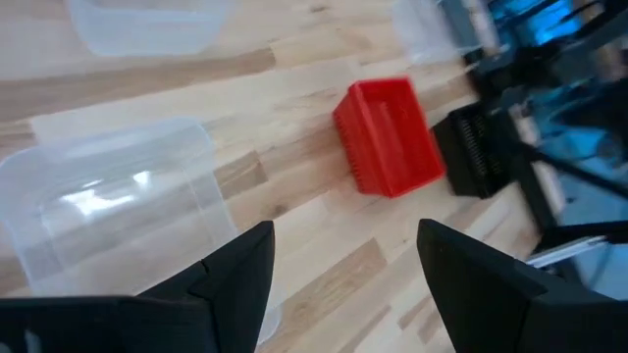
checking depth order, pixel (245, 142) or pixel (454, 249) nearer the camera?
Pixel (454, 249).

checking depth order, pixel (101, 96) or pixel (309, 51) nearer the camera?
Pixel (101, 96).

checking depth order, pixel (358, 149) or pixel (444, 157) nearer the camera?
Pixel (358, 149).

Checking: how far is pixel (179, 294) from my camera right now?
5.9cm.

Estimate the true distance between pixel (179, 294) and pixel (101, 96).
31.8cm.

